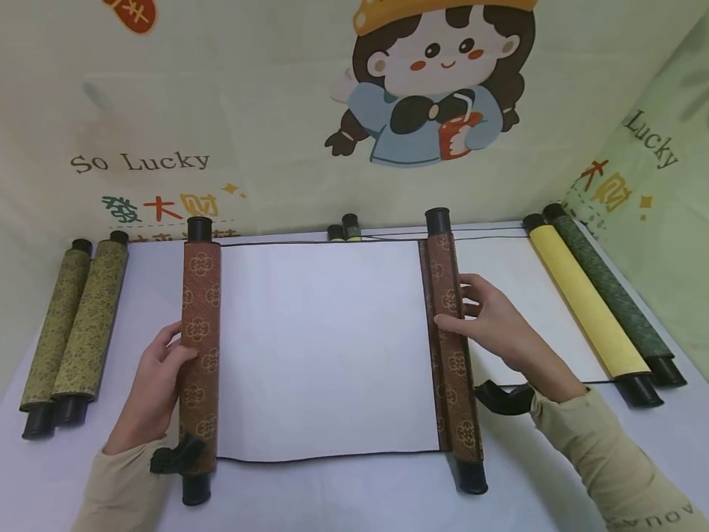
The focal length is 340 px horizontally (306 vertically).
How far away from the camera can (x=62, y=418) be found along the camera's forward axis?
1.367ft

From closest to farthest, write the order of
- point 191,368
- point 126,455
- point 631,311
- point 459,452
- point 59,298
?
point 126,455 → point 191,368 → point 459,452 → point 59,298 → point 631,311

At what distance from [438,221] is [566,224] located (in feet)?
1.147

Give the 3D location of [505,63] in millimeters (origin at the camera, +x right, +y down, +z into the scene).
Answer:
(196, -297, 475)

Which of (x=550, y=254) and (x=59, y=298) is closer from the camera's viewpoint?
(x=59, y=298)

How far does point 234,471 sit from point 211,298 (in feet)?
0.793

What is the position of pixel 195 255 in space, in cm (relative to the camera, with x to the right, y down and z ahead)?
(-19.6, -1.5, 40.2)

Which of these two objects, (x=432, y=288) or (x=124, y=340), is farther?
(x=124, y=340)

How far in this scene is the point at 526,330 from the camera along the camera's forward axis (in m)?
0.384

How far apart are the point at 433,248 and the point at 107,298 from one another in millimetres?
512

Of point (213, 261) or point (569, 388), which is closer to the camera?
point (569, 388)

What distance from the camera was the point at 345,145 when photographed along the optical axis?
544 millimetres

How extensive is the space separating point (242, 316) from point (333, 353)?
0.423 ft

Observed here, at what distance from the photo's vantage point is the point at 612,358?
0.516m

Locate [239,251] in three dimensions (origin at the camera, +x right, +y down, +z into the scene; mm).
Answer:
(-152, -21, 438)

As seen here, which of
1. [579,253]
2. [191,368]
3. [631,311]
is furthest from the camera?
[579,253]

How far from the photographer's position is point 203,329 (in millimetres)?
394

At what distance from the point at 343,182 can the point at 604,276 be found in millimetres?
460

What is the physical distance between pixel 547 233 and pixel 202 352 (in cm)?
62.5

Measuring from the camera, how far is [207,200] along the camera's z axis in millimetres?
581

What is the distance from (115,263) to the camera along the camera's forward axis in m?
0.556

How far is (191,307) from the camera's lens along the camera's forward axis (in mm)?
394

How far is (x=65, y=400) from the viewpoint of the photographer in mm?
425
